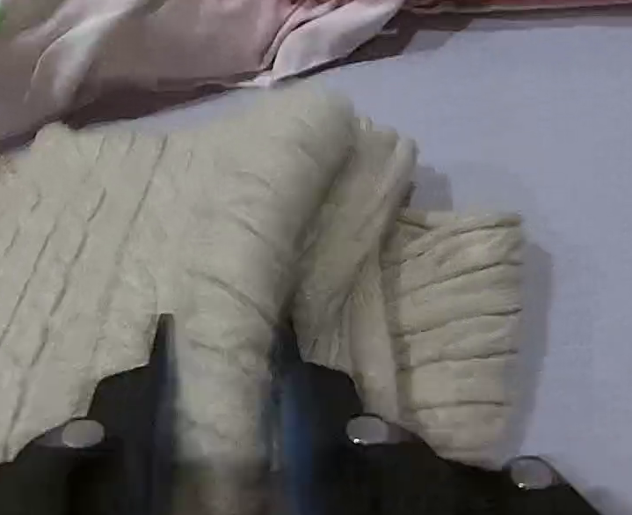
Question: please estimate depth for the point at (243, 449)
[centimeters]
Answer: It's roughly 9.6 cm from the lens.

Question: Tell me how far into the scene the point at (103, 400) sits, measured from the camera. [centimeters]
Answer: It's about 8.9 cm away.

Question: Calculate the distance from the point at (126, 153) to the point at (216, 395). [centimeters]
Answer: About 10.7 cm, straight-line.

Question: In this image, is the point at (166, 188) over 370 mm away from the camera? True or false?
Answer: False.

